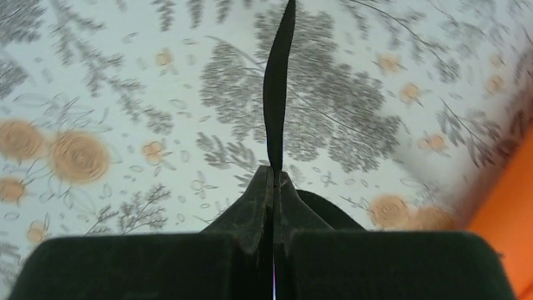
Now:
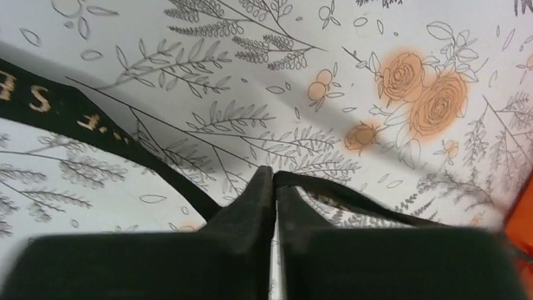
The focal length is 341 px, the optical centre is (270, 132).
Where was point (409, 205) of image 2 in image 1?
out of view
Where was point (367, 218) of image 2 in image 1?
out of view
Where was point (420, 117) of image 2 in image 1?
hidden
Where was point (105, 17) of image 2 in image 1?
[212, 189]
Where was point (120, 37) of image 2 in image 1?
[217, 197]
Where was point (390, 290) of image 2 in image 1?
on the gripper
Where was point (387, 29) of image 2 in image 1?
[370, 184]
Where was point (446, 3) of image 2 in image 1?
[412, 166]
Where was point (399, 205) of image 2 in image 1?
out of view
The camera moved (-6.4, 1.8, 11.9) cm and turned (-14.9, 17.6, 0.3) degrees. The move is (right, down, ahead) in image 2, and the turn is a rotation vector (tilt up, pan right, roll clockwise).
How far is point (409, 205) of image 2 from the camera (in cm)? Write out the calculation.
Same point in image 1: out of view, so can't triangulate
Depth by eye ≈ 24.5 cm
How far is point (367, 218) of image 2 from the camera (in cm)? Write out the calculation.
Same point in image 1: out of view, so can't triangulate
Depth by eye ≈ 23.3 cm
